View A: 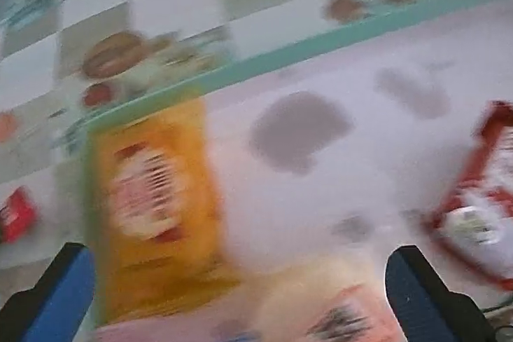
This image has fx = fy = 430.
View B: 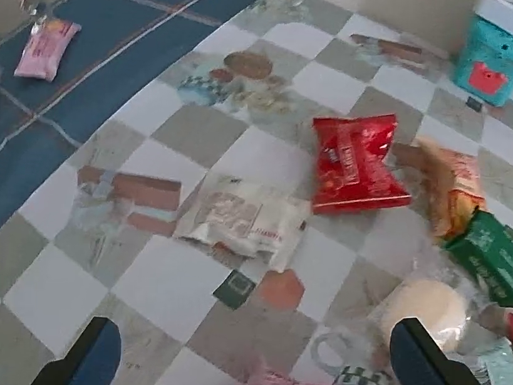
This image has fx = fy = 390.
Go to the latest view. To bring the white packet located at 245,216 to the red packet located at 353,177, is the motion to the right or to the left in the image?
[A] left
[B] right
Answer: B
